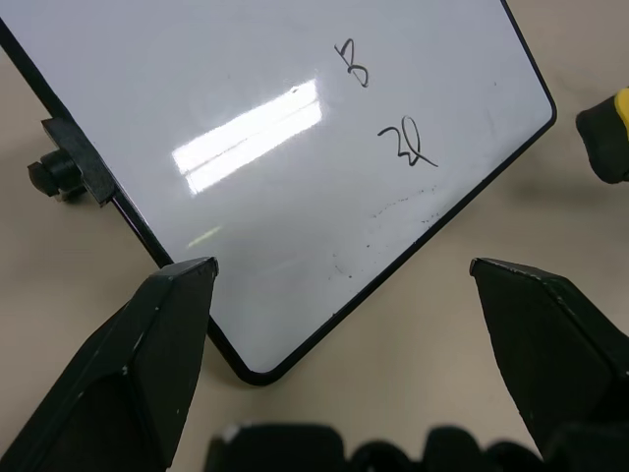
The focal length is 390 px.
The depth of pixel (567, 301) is 70 millimetres.
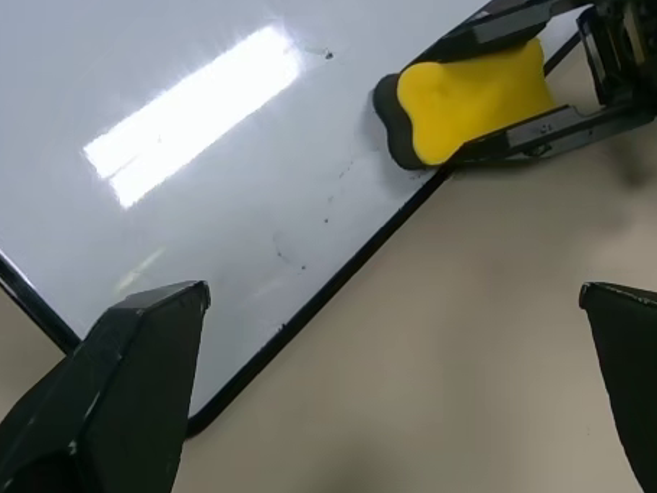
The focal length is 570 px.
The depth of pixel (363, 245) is 208 millimetres.
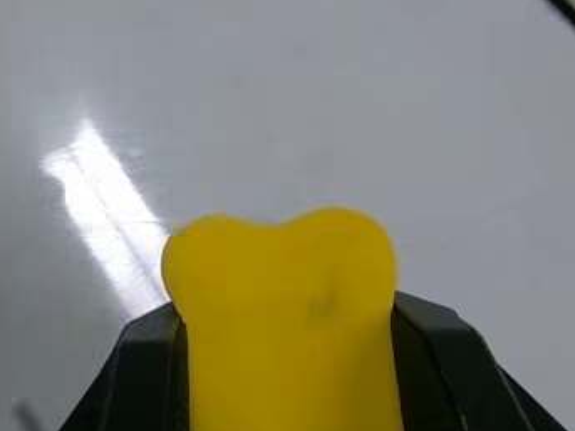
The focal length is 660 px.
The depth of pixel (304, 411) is 82 millimetres.
